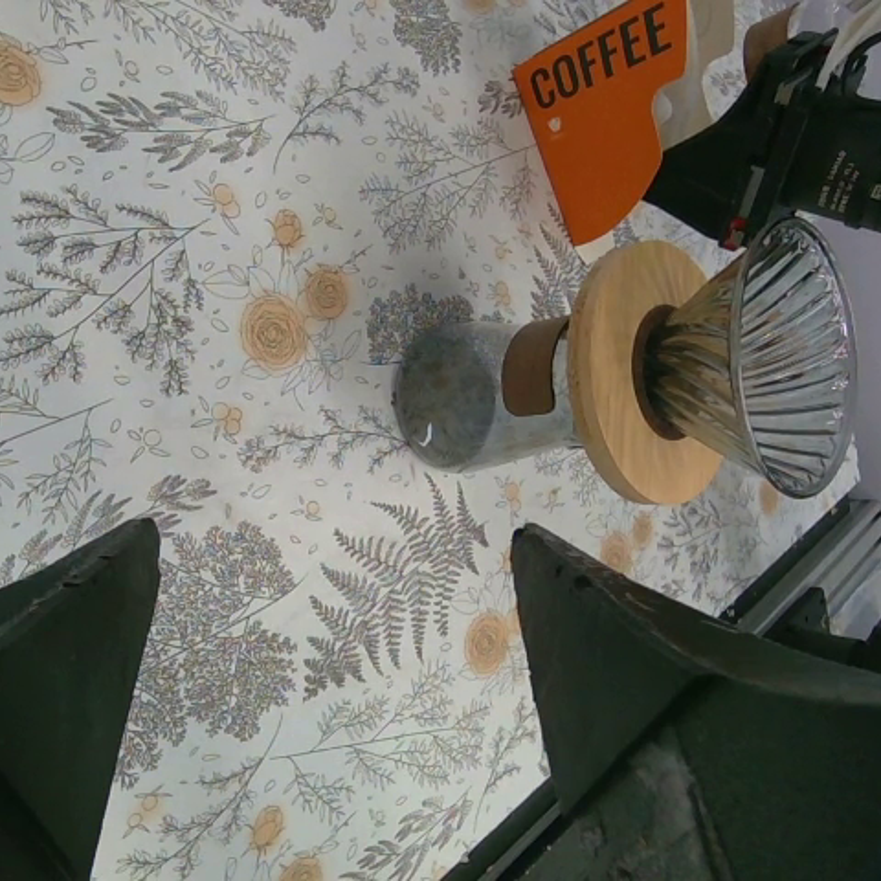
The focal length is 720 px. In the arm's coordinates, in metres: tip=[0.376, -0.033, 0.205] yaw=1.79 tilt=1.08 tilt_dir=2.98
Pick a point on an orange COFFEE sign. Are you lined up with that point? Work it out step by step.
Orange COFFEE sign: pixel (588, 90)
Spot straight below the gripper: (73, 524)
Offset right in the image ~ 0.277 m
Offset up in the image ~ 0.270 m
Image right, in the arm's axes = (cos(yaw), sin(yaw)) = (cos(1.79), sin(1.79)) = (-0.217, 0.976)
Image up, in the arm's axes = (-sin(yaw), cos(yaw)) = (-0.976, -0.217)
Move = offset right * image right + offset up * image up = 0.277 * (-0.217, 0.976) + 0.270 * (-0.976, -0.217) = (-0.324, 0.212) m
New position = tip + move = (0.376, -0.033) + (-0.324, 0.212) = (0.052, 0.179) m
Distance to move = sqrt((-0.324)**2 + 0.212**2) = 0.387 m
Lined up (within 0.02 m)? 0.387 >= 0.02, so no
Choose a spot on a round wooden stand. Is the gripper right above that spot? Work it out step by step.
Round wooden stand: pixel (654, 468)
Spot straight below the gripper: (73, 524)
Offset right in the image ~ 0.206 m
Offset up in the image ~ 0.028 m
Image right, in the arm's axes = (cos(yaw), sin(yaw)) = (cos(1.79), sin(1.79)) = (-0.217, 0.976)
Image up, in the arm's axes = (-sin(yaw), cos(yaw)) = (-0.976, -0.217)
Move = offset right * image right + offset up * image up = 0.206 * (-0.217, 0.976) + 0.028 * (-0.976, -0.217) = (-0.072, 0.195) m
New position = tip + move = (0.376, -0.033) + (-0.072, 0.195) = (0.304, 0.162) m
Distance to move = sqrt((-0.072)**2 + 0.195**2) = 0.208 m
Lined up (within 0.02 m)? 0.208 >= 0.02, so no
